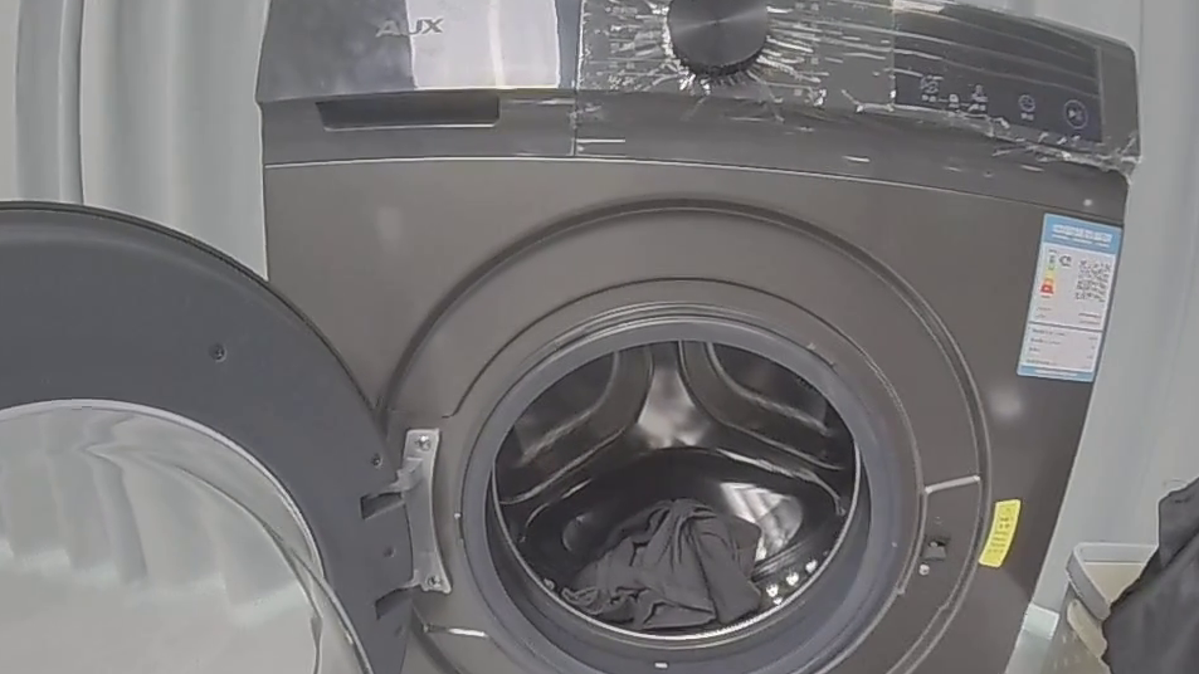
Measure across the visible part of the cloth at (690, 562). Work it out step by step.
True span ≈ 18.7 cm
Edges: (581, 571), (754, 558)
Span in pixels = √((754 - 581)² + (571 - 558)²) = 173 px
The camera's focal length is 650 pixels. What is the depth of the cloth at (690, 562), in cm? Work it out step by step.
Depth = focal length · true span / span in pixels = 650 · 18.7 / 173 = 70.3 cm
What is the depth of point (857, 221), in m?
0.387
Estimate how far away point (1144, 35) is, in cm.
76.1
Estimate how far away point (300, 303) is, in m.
0.432
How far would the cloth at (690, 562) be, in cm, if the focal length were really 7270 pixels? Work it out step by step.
Depth = focal length · true span / span in pixels = 7270 · 18.7 / 173 = 785.8 cm
